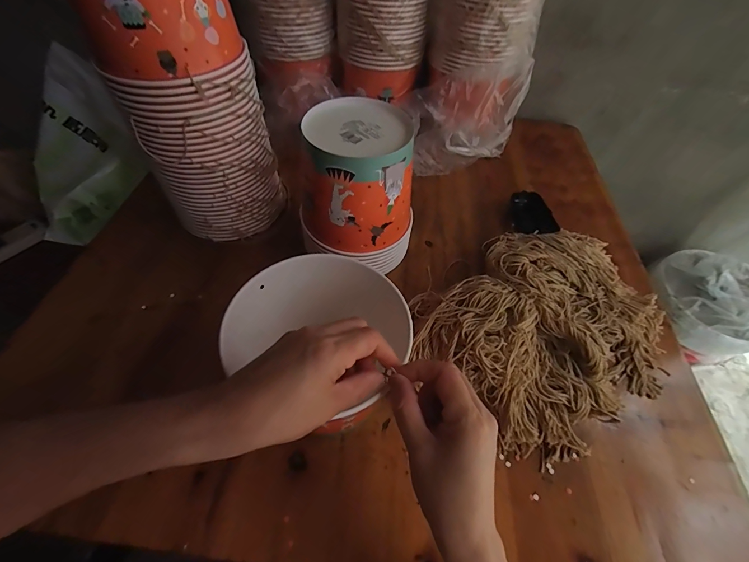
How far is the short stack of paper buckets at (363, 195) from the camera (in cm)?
45.6
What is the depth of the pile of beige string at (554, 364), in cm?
42.5
